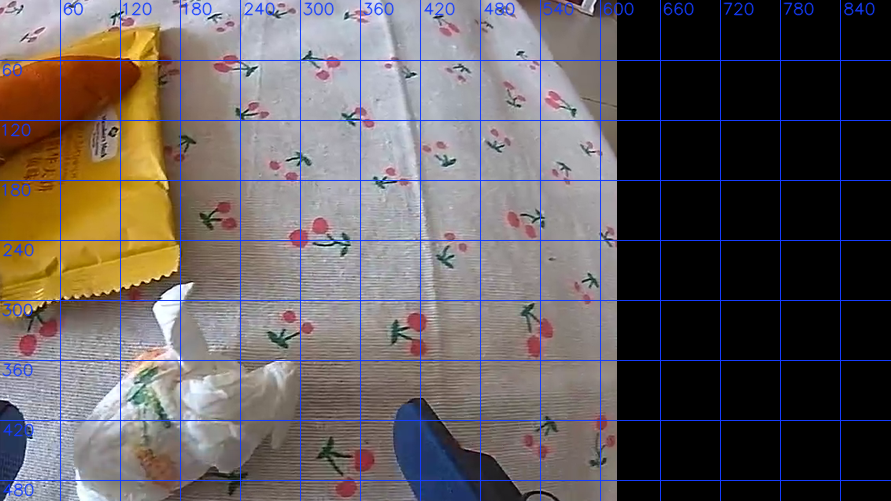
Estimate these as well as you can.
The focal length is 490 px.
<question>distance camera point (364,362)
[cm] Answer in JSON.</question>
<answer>{"answer_cm": 13.7}</answer>
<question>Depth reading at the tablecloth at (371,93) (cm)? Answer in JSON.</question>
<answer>{"answer_cm": 18.9}</answer>
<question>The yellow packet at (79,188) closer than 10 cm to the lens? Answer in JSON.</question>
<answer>{"answer": false}</answer>
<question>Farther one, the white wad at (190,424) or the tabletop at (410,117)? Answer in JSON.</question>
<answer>{"answer": "tabletop"}</answer>
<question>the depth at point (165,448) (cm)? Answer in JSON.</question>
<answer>{"answer_cm": 10.1}</answer>
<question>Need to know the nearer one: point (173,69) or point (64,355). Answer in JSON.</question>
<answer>{"answer": "point (64,355)"}</answer>
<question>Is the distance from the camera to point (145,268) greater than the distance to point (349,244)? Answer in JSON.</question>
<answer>{"answer": false}</answer>
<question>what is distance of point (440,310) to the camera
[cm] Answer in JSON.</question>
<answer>{"answer_cm": 14.7}</answer>
